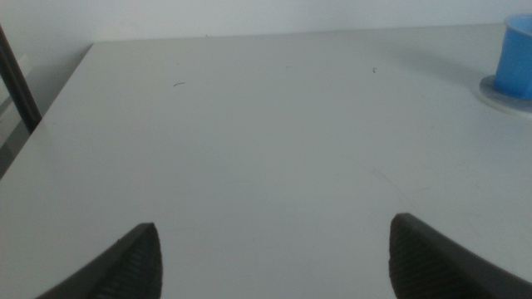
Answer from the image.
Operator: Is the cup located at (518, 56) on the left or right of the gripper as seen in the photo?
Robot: right
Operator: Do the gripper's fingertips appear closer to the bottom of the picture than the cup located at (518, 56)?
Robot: yes
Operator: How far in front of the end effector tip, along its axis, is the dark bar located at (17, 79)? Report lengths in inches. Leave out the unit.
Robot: 12.7
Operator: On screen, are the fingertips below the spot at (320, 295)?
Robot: no
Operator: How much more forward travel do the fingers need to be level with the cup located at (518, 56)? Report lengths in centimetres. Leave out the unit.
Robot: 31.5
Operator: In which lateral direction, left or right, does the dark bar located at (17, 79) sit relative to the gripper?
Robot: left
